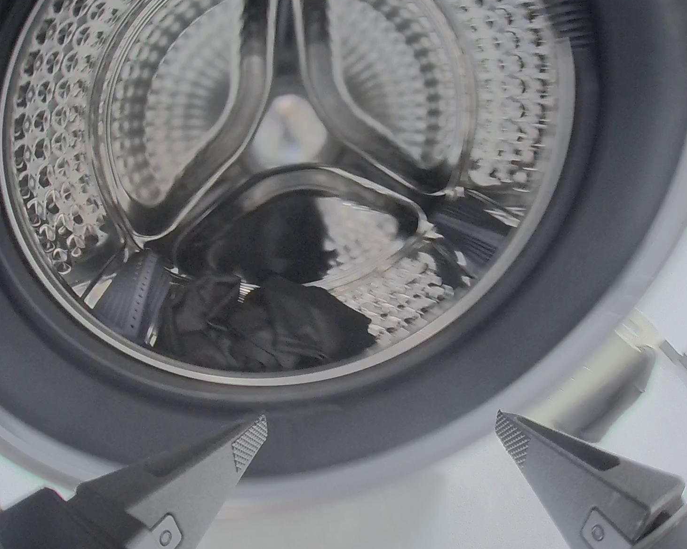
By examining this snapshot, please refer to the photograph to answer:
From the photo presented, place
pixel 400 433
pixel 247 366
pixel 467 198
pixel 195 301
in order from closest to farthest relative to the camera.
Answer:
pixel 400 433 < pixel 247 366 < pixel 195 301 < pixel 467 198

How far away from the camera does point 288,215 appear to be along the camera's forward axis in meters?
0.325

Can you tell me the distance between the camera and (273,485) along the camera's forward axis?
0.348ft

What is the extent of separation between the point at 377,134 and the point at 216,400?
12.34 inches

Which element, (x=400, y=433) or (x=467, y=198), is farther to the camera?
(x=467, y=198)

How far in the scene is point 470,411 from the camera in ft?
0.410

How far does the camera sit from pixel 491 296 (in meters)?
0.150

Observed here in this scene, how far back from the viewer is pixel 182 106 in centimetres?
21.5

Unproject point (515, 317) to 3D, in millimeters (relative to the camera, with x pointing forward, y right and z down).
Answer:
(132, 110, 27)

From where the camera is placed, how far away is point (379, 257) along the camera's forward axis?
405 mm

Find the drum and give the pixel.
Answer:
[159,103]

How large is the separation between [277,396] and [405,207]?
0.305m

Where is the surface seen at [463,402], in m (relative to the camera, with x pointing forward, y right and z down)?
(0.132, 0.075, 0.082)

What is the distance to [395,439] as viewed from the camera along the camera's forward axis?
0.131 m

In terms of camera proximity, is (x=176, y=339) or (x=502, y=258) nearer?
(x=502, y=258)

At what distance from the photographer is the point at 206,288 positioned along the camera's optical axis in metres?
0.266

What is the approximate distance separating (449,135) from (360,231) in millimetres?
186

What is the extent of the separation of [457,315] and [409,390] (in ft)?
0.219
